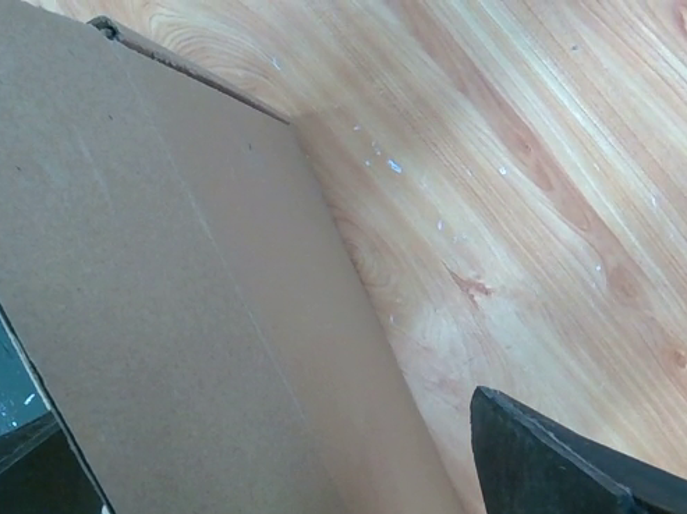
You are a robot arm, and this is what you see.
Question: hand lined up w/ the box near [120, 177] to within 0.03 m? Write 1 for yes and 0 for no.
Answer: 0

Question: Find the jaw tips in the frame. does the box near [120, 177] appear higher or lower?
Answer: higher

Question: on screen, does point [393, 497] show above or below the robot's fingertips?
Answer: below

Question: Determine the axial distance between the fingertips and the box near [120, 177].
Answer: approx. 0.017 m

